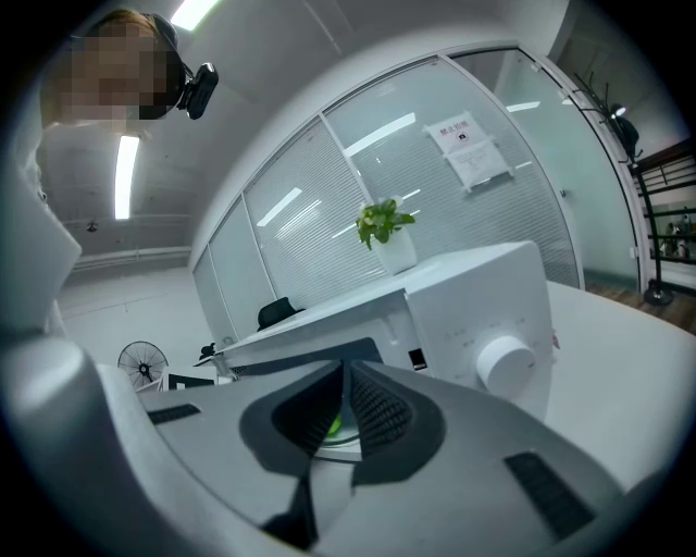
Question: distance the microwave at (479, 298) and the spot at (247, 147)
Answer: 2261 mm.

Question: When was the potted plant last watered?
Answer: Can't tell that from a photo.

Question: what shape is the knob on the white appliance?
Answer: It's round, like a short cylinder.

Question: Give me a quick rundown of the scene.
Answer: It's a fisheye view of a bright indoor space, with gripper jaws in the foreground next to a white appliance on a white table. A person with something strapped to their head leans in at the upper left, face pixelated. Behind are glass partition panels, some with blinds, plus a fan and a coat stand.

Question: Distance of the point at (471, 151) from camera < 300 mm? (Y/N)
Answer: N.

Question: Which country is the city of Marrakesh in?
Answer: Marrakesh is in Morocco.

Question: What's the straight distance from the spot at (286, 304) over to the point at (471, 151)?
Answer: 1597 mm.

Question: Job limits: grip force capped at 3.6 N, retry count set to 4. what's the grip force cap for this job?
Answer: Grip force is capped at 3.6 N.

